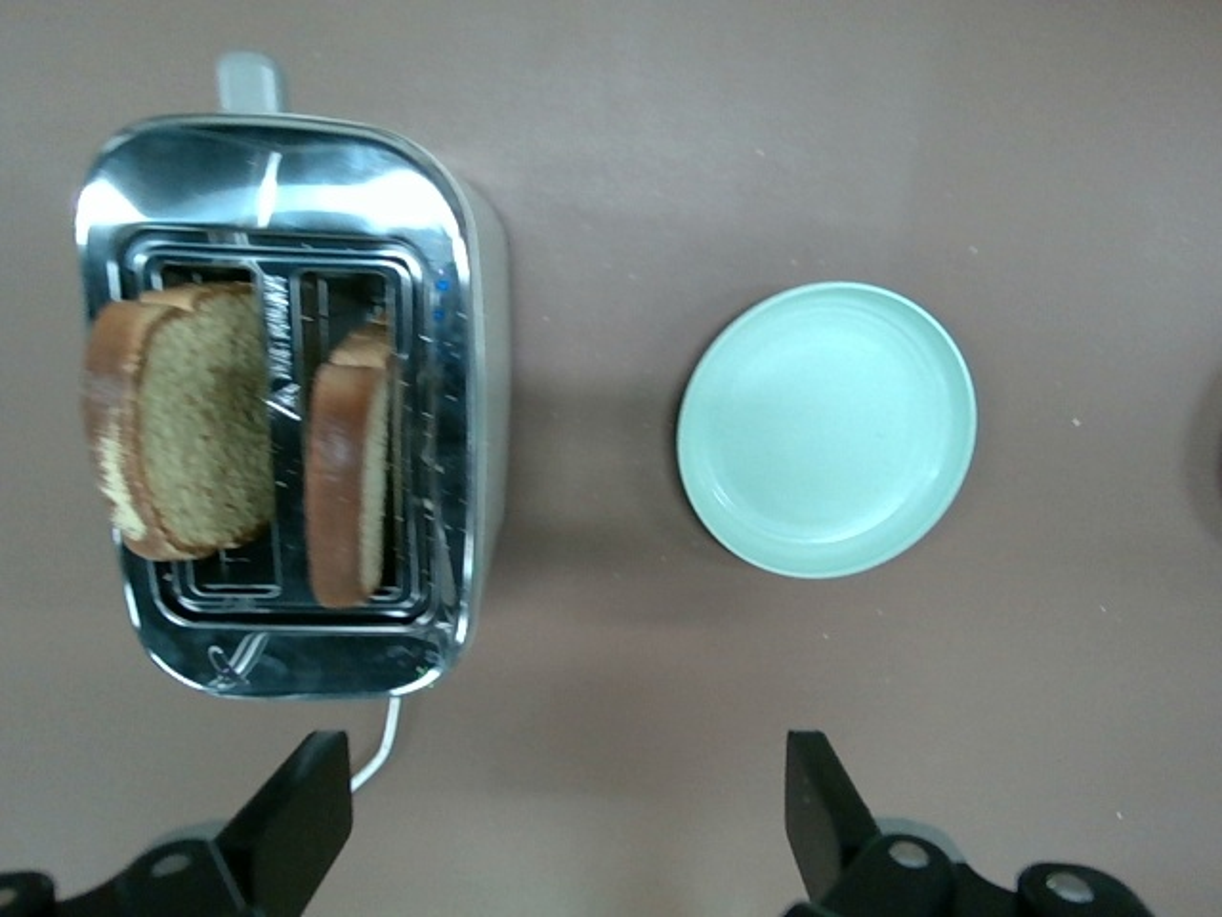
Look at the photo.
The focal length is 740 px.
Query: Measured side to side, is the pale mint-green plate larger than 50 centimetres?
Result: No
